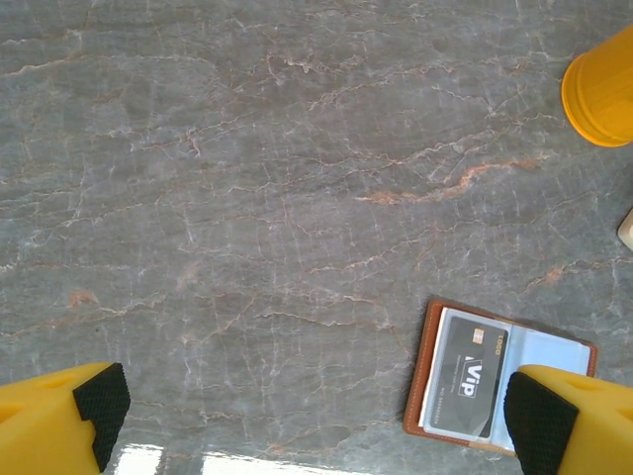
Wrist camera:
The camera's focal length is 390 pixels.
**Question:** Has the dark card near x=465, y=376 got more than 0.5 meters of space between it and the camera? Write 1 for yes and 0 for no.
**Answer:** 0

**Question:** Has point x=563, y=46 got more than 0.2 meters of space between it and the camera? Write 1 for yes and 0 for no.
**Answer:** 1

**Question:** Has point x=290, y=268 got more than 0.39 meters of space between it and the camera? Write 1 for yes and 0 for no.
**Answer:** 0

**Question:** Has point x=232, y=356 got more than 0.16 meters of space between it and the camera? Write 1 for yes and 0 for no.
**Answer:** 1

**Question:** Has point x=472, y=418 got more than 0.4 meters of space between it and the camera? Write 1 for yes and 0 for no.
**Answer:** 0

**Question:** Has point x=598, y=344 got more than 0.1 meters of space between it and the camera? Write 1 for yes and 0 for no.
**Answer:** 1

